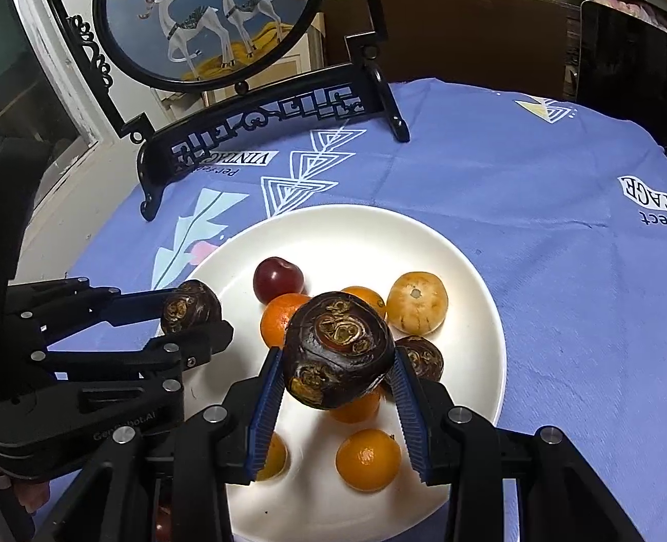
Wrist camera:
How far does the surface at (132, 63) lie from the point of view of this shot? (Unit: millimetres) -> roughly 291 millimetres
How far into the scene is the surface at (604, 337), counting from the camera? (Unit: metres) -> roughly 0.168 metres
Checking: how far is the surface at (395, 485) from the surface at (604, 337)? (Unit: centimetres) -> roughly 18.5 centimetres
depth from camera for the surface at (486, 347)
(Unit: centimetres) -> roughly 17.3 centimetres
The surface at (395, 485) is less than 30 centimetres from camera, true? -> yes
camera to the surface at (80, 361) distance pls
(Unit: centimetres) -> roughly 8.7 centimetres
